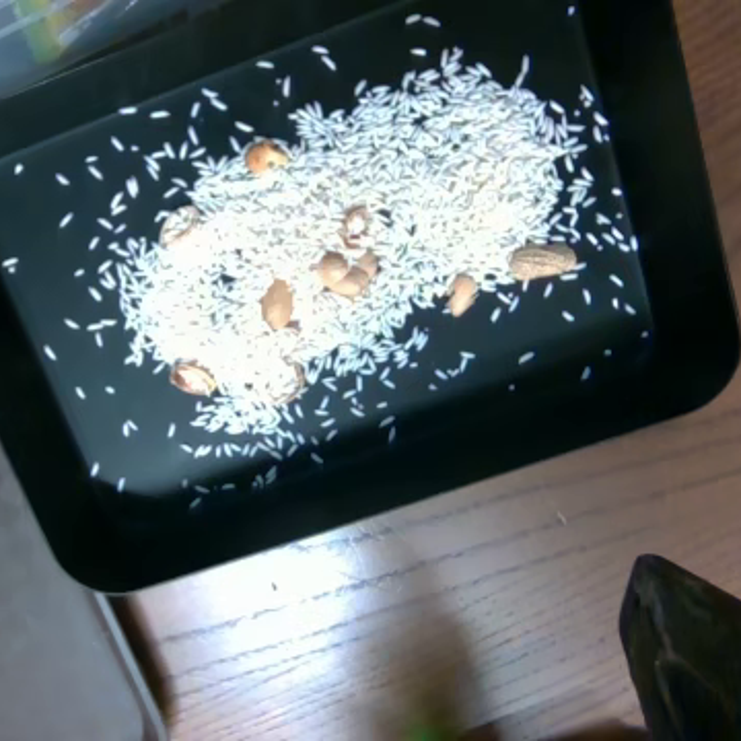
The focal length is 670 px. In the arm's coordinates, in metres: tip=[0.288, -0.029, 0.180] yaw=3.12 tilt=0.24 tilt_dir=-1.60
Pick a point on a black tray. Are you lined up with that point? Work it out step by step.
Black tray: pixel (630, 367)
Going straight down, the gripper lands at: (286, 365)
Offset right in the image ≈ 0.146 m
Offset up in the image ≈ -0.001 m
Image right, in the arm's axes = (cos(yaw), sin(yaw)) = (cos(3.12), sin(3.12)) = (-1.000, 0.022)
Image up, in the arm's axes = (-sin(yaw), cos(yaw)) = (-0.022, -1.000)
Move = offset right * image right + offset up * image up = 0.146 * (-1.000, 0.022) + (-0.001) * (-0.022, -1.000) = (-0.146, 0.004) m
Goal = tip + move = (0.288, -0.029) + (-0.146, 0.004) = (0.142, -0.025) m
Distance to move = sqrt((-0.146)^2 + 0.004^2) = 0.146 m
Lined up (within 0.02 m)? 0.146 >= 0.02, so no
